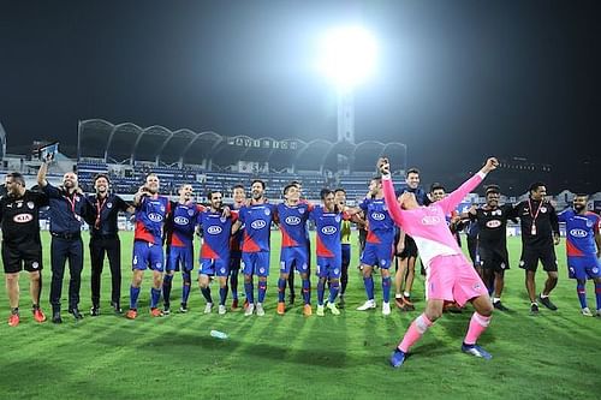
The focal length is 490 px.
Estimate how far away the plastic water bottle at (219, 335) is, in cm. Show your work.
Opposite edges: (209, 332), (227, 337)
Real size ≈ 24.3 cm
Size in the image = sqrt((227 - 209)^2 + (337 - 332)^2) = 19 px
Distance = focal length * real size / size in the image = 490 * 24.3 / 19 = 626.7 cm
